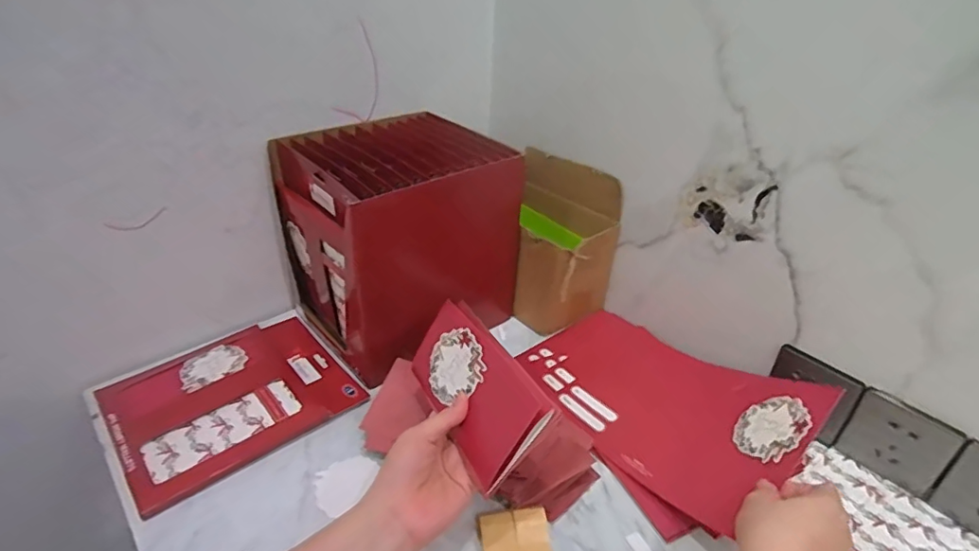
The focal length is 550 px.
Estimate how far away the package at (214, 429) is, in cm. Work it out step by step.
Endpoints: (118, 461), (326, 349)
True span: about 26.5 cm
Apparent span = sqrt((326 - 118)^2 + (461 - 349)^2) = 236 px
Distance = focal length * true span / apparent span = 550 * 26.5 / 236 = 61.8 cm
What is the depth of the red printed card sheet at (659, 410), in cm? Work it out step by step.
Endpoints: (517, 360), (804, 456)
True span: about 32.8 cm
Apparent span = sqrt((804 - 517)^2 + (456 - 360)^2) = 303 px
Distance = focal length * true span / apparent span = 550 * 32.8 / 303 = 59.5 cm
